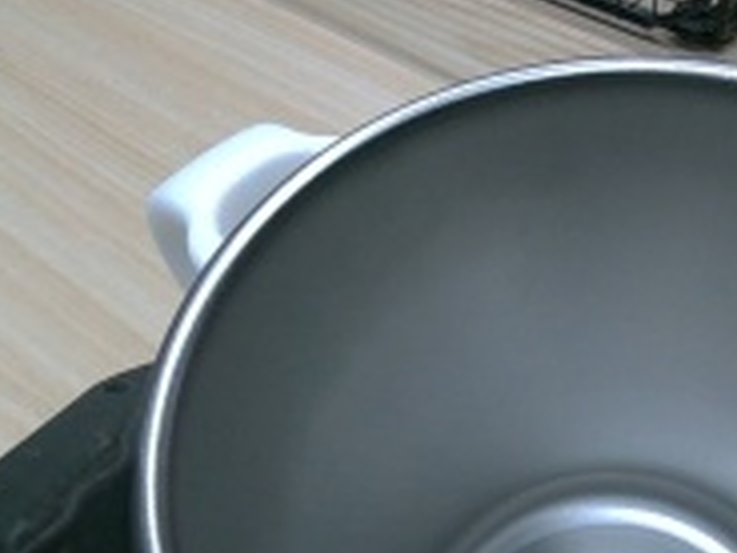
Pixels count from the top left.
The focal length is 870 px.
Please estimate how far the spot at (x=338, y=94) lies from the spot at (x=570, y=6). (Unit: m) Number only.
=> 0.082
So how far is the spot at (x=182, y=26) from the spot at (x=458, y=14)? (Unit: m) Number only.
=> 0.093
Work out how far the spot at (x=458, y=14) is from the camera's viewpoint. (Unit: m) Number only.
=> 0.291
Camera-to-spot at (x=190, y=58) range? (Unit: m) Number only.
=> 0.300
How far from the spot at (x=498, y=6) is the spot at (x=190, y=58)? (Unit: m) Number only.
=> 0.101
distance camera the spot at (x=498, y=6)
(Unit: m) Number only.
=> 0.289
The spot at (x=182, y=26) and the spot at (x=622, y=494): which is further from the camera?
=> spot at (x=182, y=26)
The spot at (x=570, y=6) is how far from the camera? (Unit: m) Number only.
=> 0.282
